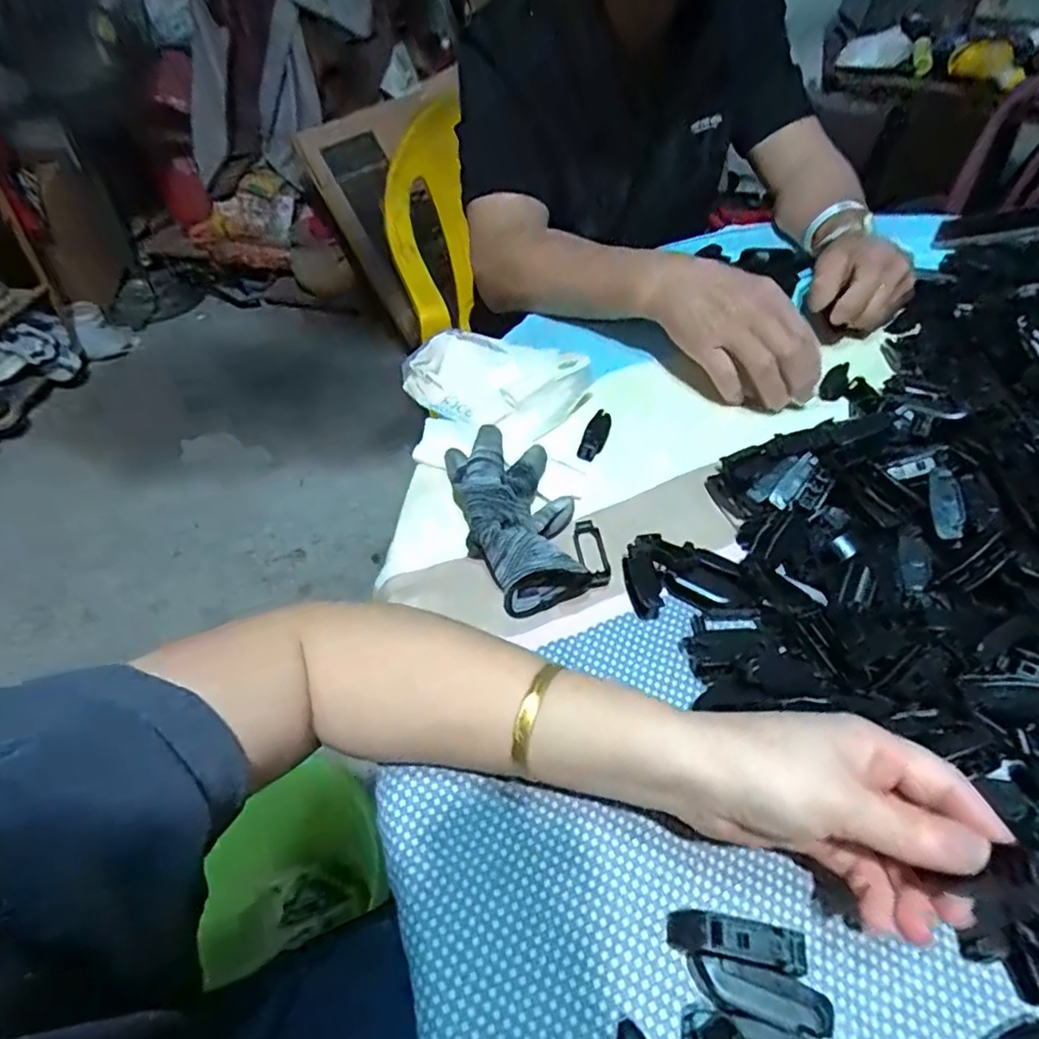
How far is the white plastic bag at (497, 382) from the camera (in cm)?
53.8
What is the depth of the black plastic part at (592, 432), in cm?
51.4
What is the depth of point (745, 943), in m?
0.269
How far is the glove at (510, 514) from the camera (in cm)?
42.2
